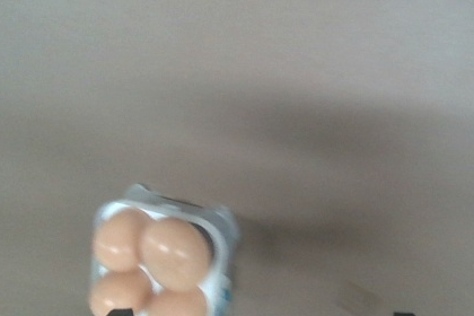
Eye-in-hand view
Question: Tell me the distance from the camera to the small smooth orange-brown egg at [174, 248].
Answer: About 287 mm.

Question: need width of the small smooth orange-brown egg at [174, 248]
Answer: Something like 52 mm.

